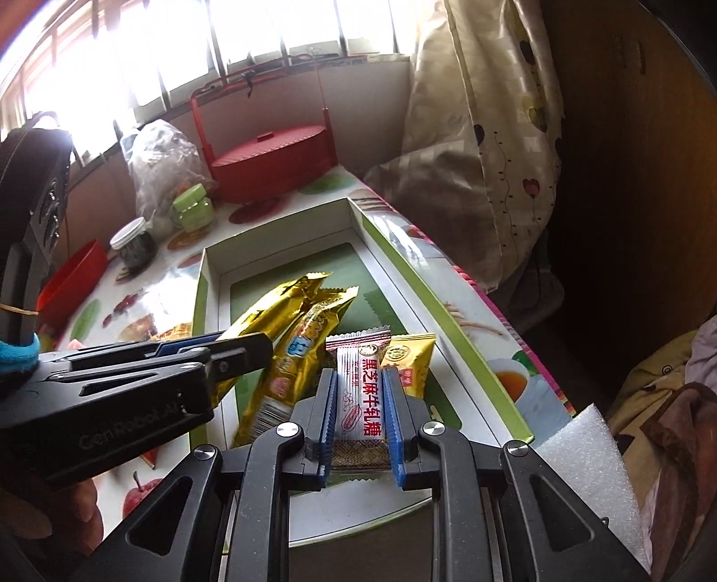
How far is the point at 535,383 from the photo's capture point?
13.5 centimetres

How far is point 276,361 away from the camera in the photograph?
141 mm

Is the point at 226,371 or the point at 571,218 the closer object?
the point at 226,371

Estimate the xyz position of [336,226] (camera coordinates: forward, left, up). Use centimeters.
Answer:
(26.4, 2.1, 7.7)

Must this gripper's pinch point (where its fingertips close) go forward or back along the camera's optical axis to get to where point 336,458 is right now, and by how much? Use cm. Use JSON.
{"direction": "back", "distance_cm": 3.6}

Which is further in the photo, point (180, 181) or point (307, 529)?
point (180, 181)

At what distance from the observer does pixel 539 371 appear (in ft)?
0.459

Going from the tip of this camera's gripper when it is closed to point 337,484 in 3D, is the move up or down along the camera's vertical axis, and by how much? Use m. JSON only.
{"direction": "down", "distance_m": 0.054}

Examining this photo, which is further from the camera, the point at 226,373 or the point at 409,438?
the point at 226,373

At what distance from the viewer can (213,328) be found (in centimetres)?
19.3

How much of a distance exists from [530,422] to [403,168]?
1.830 ft

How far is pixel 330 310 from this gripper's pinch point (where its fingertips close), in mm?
51

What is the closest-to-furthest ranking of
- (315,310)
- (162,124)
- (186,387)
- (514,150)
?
(186,387)
(315,310)
(162,124)
(514,150)

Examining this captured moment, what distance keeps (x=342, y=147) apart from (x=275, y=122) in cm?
17.2

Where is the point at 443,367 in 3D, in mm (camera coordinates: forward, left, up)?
(151, -50, -37)

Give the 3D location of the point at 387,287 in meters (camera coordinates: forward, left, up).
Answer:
(0.204, -0.022, 0.012)

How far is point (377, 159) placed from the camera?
0.621 meters

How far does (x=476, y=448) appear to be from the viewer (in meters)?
0.072

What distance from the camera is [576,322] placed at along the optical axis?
0.645 meters

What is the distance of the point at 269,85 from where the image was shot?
1.413 ft

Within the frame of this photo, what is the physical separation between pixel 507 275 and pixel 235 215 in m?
0.491

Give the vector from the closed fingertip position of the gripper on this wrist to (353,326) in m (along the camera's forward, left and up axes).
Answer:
(0.055, 0.004, 0.022)

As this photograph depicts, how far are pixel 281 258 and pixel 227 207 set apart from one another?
23.8 centimetres

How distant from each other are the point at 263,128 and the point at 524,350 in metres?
0.614

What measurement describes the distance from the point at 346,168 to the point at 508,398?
2.098ft

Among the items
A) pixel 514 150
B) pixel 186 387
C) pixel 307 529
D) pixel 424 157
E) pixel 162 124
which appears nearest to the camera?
pixel 186 387

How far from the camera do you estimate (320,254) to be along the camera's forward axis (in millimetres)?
248
